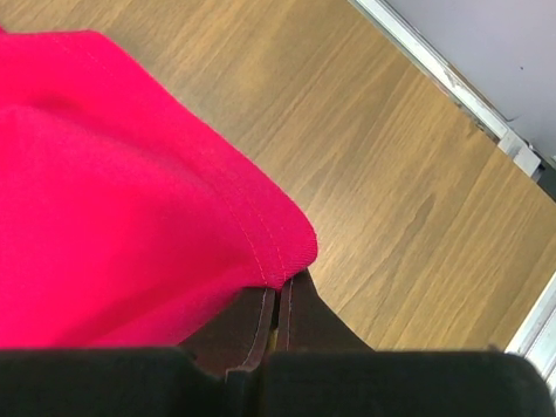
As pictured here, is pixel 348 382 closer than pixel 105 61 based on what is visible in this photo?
Yes

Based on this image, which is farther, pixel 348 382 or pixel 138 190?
pixel 138 190

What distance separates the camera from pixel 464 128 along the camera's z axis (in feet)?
1.06

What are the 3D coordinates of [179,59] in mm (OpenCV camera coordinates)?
(-59, -90, 280)

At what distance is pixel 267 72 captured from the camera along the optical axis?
29.1 centimetres

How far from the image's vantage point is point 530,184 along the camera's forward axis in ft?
1.10

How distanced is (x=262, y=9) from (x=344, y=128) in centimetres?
9.1

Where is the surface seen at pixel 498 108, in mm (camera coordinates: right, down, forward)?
(185, -84, 375)

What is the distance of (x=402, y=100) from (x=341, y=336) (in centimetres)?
25.8

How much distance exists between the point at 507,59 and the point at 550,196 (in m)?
0.12

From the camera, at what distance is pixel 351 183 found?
30.6 centimetres

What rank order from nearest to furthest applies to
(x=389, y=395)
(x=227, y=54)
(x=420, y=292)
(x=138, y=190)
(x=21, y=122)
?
1. (x=389, y=395)
2. (x=138, y=190)
3. (x=21, y=122)
4. (x=227, y=54)
5. (x=420, y=292)

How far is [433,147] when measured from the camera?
0.32 meters

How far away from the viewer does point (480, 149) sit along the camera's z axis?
1.071 ft

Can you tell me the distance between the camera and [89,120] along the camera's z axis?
0.724ft

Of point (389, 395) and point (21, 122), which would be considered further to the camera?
point (21, 122)

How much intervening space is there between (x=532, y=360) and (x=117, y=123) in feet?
1.10

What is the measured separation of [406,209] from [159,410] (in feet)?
0.97

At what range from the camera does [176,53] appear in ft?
0.92

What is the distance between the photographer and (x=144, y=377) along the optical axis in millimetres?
34

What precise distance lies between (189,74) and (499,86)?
0.24 m

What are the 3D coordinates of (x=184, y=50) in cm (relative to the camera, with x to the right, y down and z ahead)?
(-5.6, -9.5, 28.0)

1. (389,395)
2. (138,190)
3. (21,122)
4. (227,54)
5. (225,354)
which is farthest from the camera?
(227,54)
